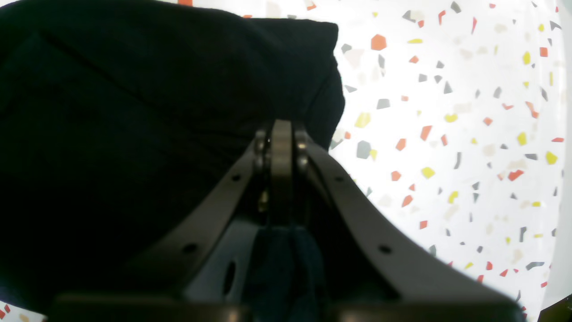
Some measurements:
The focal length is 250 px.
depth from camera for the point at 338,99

0.177 meters.

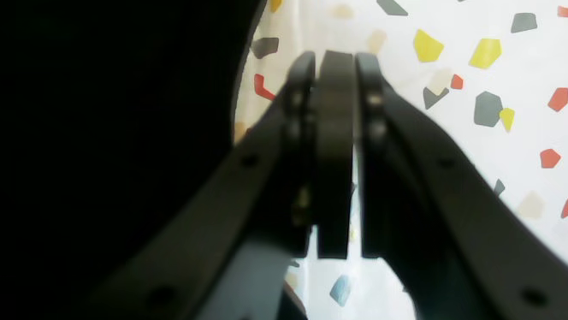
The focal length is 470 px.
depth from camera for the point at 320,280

0.187 meters.

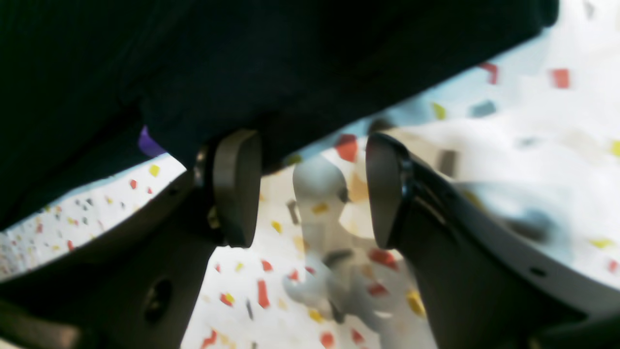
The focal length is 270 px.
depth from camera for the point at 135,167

0.211 meters.

